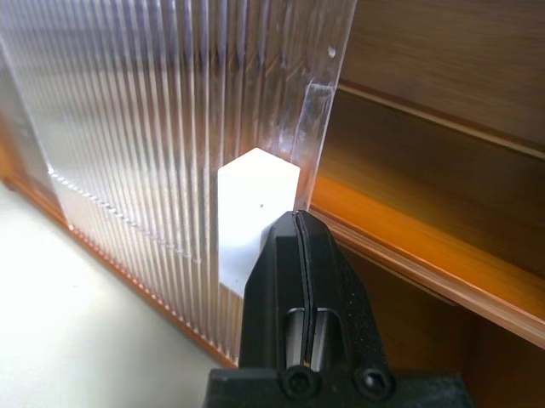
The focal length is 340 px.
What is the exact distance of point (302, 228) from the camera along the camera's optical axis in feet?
0.318

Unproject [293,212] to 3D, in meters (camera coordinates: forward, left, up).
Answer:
(0.108, -0.008, -0.003)

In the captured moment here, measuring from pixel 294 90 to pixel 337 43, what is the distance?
0.059 feet

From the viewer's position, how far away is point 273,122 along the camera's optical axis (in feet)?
0.362

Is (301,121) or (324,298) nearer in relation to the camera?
(324,298)

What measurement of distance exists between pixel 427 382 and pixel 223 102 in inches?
4.11

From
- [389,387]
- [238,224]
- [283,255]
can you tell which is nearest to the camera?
[389,387]

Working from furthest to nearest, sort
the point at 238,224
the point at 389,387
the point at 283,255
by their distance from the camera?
the point at 238,224, the point at 283,255, the point at 389,387

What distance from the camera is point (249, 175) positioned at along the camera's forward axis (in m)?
0.101

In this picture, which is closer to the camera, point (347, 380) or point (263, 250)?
point (347, 380)

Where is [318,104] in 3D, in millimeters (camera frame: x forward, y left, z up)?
(100, -15, 30)

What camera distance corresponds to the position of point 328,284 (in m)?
0.075

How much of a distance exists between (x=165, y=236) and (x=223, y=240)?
101 mm

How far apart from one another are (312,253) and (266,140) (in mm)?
48

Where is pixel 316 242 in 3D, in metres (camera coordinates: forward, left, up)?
(0.089, -0.013, -0.011)

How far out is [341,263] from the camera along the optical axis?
82mm

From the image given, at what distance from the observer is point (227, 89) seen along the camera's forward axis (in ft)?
0.390

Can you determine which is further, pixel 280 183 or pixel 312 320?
pixel 280 183

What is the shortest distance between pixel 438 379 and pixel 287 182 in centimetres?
6.4

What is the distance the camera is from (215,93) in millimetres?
124

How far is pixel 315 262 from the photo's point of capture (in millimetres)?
81

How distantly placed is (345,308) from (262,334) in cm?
1.8

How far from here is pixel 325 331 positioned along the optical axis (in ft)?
0.234
